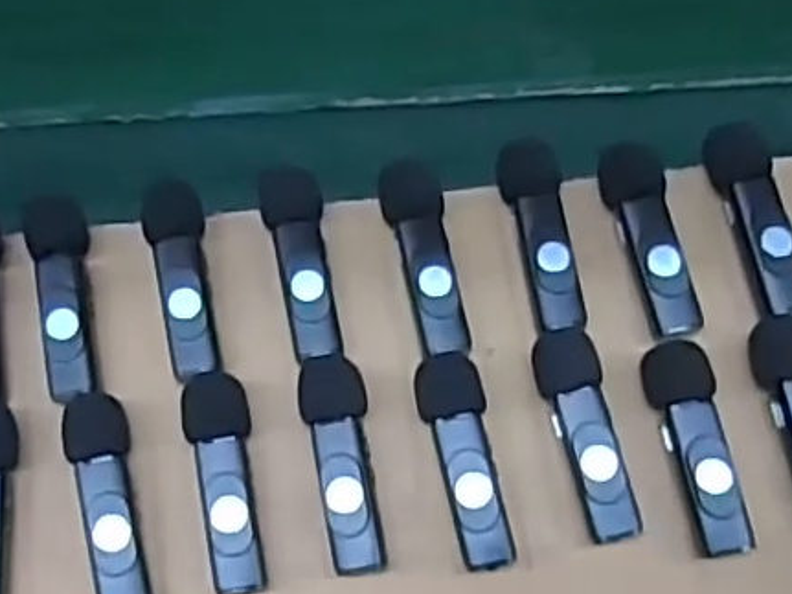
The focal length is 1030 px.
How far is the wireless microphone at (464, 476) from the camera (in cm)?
30.9
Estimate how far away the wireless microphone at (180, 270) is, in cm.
32.5
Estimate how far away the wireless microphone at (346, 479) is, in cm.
31.0
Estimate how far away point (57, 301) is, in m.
0.316
